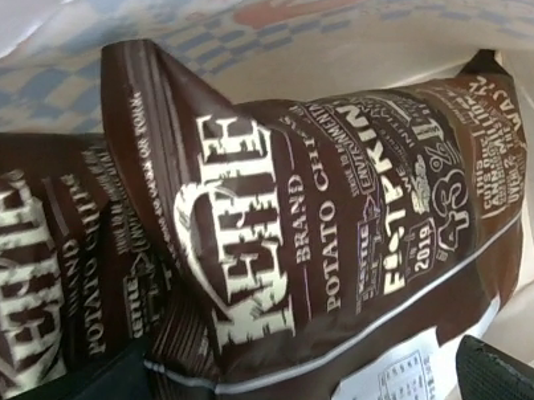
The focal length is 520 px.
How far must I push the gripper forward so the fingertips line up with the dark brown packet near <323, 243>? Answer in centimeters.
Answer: Approx. 1.0 centimeters
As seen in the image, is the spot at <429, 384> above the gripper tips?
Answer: No
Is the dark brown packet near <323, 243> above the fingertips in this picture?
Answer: Yes
